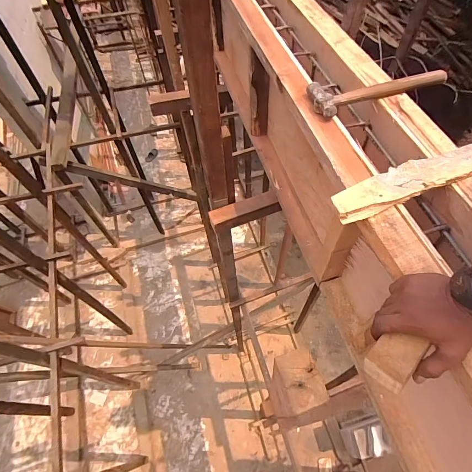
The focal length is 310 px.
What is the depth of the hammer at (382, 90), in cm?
66.8
